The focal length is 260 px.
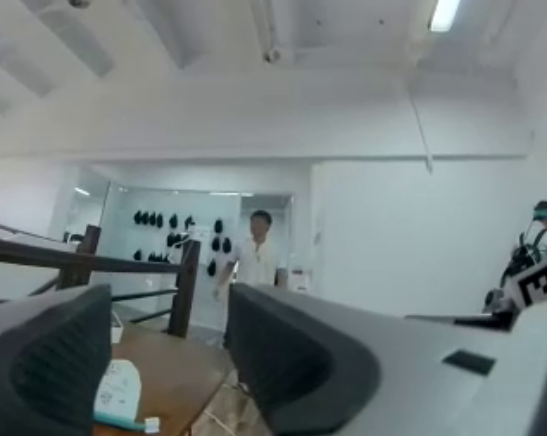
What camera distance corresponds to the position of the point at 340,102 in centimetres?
276.1

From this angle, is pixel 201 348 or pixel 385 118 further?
pixel 385 118

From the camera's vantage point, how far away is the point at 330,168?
266.8cm

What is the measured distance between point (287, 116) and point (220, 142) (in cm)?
79.1

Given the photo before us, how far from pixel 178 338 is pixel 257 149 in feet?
6.796

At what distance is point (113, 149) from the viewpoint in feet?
9.321

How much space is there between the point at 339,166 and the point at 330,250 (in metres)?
0.810

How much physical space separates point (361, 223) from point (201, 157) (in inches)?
68.89

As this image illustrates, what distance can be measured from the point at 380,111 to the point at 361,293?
1.785 metres

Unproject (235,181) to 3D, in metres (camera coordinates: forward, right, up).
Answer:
(4.579, -0.646, 0.629)

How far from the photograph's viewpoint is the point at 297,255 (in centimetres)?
411.2

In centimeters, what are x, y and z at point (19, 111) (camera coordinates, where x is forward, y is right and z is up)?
(313.8, -488.1, 197.4)

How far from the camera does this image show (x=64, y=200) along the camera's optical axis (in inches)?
123.64

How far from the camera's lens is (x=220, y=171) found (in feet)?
15.112

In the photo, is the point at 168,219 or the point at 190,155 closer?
the point at 190,155

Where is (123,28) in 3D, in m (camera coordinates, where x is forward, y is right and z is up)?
(2.314, -1.741, 2.409)

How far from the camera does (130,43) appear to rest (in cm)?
260.1

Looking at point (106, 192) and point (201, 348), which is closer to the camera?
point (201, 348)

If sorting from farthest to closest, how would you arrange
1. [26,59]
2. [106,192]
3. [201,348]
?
[106,192] → [26,59] → [201,348]

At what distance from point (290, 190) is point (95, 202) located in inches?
147.19

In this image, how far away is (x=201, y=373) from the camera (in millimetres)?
795

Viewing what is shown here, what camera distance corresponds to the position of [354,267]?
249.7 centimetres

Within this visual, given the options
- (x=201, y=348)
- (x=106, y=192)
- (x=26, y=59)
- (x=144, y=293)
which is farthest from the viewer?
(x=106, y=192)
